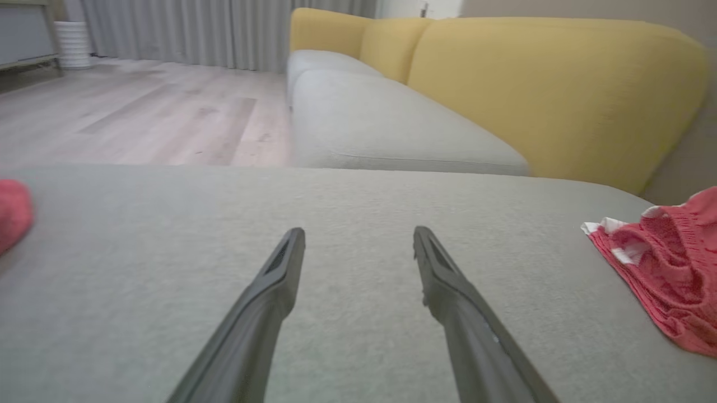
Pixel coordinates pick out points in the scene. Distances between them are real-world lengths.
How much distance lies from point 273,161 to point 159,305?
115.0cm

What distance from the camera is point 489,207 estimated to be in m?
0.33

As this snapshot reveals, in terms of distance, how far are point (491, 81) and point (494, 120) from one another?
0.450ft

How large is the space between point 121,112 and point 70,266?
1.83 m

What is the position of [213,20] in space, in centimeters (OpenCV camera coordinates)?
(-159.0, -210.1, 289.0)

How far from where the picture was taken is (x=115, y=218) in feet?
0.76

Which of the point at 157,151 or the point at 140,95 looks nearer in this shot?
the point at 157,151

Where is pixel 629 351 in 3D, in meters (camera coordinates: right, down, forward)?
(0.197, 0.101, 0.188)

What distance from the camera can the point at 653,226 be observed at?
249 millimetres

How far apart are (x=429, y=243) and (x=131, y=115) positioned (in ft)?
6.49

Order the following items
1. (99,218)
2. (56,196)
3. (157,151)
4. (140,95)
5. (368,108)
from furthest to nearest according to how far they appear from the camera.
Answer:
1. (140,95)
2. (157,151)
3. (368,108)
4. (56,196)
5. (99,218)

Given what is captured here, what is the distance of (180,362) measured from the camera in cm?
14.3

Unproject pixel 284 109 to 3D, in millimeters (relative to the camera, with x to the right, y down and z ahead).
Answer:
(-539, -751, 1963)

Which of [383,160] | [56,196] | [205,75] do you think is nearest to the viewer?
[56,196]

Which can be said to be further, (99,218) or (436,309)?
(99,218)

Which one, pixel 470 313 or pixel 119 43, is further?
pixel 119 43

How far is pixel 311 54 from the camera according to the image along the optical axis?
200.3cm

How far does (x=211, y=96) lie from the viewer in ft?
6.59

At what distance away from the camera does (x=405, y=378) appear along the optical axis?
0.503 feet

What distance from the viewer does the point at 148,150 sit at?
1.16 m

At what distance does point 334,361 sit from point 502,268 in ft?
0.54

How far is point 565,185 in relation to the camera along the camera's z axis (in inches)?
18.43

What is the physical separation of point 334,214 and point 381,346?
138mm
